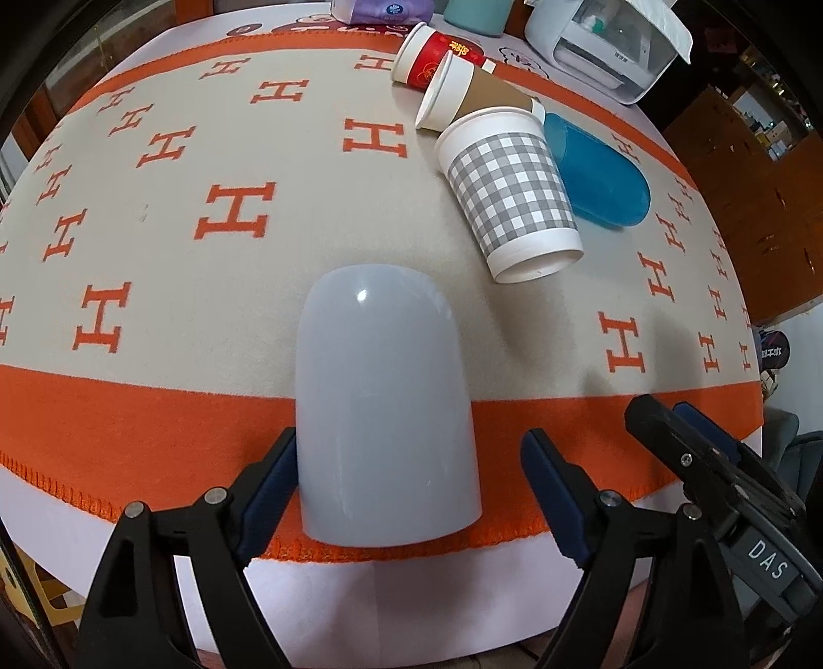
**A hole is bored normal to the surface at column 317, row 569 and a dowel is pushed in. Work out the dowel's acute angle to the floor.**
about 90 deg

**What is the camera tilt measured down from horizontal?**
about 68 deg

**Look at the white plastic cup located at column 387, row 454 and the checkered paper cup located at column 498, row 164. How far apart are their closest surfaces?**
about 43mm

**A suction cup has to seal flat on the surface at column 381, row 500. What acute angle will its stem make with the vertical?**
about 12 deg

